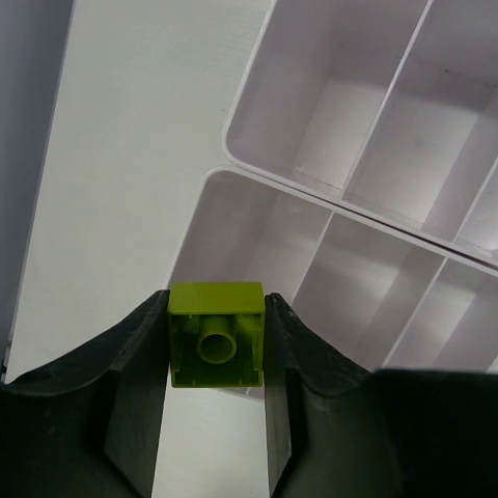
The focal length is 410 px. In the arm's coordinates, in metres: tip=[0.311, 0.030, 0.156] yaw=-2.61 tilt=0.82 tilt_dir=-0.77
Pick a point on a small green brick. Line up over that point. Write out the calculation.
Small green brick: at (216, 319)
Where the gripper would land: (214, 301)
Gap right in the image ≈ 0.006 m
Gap up in the image ≈ -0.001 m
Image right, in the arm's axes = (cos(yaw), sin(yaw)) = (cos(-2.61), sin(-2.61)) = (-0.862, -0.507)
Image up, in the arm's axes = (-sin(yaw), cos(yaw)) = (0.507, -0.862)
Move = gap right × image right + gap up × image up = 0.006 × (-0.862, -0.507) + (-0.001) × (0.507, -0.862) = (-0.006, -0.002) m
New position = tip + move = (0.311, 0.030) + (-0.006, -0.002) = (0.305, 0.028) m
Length of the move = √((-0.006)² + (-0.002)²) = 0.006 m
Lined up before the move (within 0.02 m)? 0.006 < 0.02, so yes
